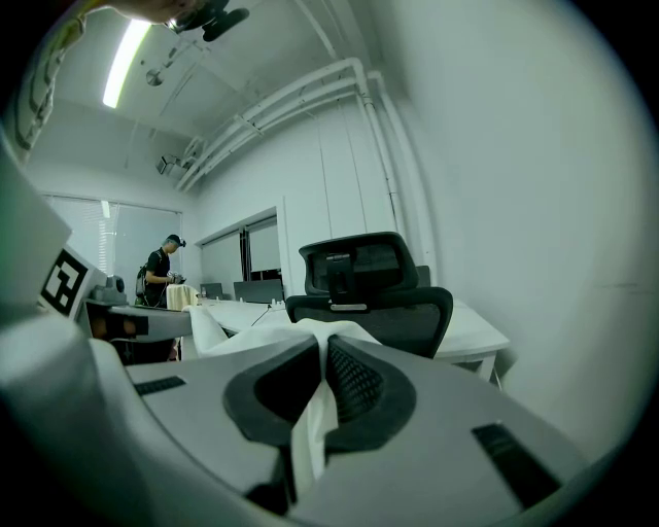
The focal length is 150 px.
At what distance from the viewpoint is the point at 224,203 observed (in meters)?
1.942

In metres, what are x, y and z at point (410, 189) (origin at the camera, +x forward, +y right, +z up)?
(1.054, 0.618, 0.536)

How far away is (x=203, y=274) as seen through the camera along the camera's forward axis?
2402 millimetres

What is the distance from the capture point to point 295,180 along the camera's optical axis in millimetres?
1454

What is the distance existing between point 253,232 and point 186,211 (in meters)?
1.697

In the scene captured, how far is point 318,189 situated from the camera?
1.352 meters

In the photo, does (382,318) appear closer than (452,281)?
Yes

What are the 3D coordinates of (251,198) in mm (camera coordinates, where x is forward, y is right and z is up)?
(1701, -939, 750)

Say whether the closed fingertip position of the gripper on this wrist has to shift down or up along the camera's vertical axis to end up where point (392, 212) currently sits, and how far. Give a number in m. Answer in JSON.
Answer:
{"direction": "up", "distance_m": 0.393}

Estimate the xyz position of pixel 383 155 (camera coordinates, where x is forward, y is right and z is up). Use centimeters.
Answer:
(106.1, 42.8, 82.4)

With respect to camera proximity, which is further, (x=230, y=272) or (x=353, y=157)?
(x=230, y=272)

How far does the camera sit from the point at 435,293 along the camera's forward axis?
0.330m

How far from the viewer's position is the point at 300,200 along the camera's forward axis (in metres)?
1.430

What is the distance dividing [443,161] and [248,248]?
7.498 feet

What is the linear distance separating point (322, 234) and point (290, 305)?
93.0 centimetres

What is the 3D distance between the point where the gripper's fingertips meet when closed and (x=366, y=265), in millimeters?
300

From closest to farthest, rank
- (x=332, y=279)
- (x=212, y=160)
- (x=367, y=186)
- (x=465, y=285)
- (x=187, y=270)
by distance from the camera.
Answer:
(x=332, y=279) → (x=465, y=285) → (x=367, y=186) → (x=212, y=160) → (x=187, y=270)

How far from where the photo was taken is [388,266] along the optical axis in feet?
1.259

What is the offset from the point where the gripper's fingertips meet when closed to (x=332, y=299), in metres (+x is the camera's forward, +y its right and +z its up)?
(0.264, 0.013, -0.042)

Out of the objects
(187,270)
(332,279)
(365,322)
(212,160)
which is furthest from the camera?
(187,270)

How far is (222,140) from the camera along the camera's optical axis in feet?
4.640

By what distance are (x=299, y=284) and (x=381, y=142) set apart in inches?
56.75

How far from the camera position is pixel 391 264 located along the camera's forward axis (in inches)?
15.05

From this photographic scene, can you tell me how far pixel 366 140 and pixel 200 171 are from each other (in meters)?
2.412

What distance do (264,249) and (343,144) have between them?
1.455m

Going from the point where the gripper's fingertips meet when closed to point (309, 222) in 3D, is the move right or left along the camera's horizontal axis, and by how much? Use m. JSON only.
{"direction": "left", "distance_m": 0.175}

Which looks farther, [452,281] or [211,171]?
[211,171]
